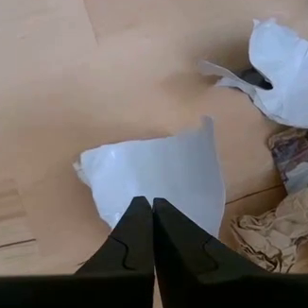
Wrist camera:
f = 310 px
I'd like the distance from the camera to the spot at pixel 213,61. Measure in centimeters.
17.0 centimeters.

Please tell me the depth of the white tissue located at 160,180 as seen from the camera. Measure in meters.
0.161 meters.

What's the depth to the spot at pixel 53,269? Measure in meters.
0.151 meters.

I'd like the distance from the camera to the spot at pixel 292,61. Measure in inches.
7.0 inches.

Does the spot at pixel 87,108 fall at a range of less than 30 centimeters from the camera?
Yes.

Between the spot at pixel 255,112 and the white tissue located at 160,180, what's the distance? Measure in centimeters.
6.8 centimeters.

